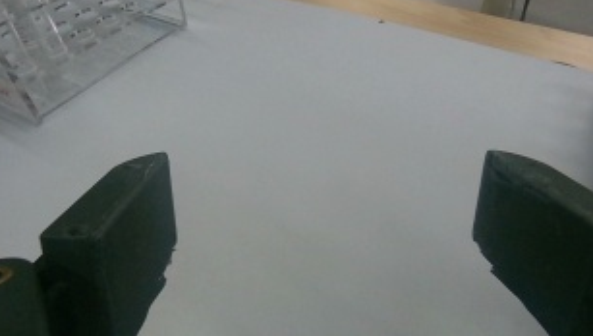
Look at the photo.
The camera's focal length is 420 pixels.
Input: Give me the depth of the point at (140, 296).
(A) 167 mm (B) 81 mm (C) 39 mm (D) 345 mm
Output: (B) 81 mm
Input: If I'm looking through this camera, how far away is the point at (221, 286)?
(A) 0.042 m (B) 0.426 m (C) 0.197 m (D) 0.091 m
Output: (C) 0.197 m
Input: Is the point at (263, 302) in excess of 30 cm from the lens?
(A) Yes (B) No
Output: (B) No
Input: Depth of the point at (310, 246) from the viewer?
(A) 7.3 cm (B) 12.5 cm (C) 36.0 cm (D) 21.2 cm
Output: (D) 21.2 cm
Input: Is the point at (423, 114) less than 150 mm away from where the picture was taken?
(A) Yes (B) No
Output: (B) No
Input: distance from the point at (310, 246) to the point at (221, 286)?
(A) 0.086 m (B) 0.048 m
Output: (B) 0.048 m
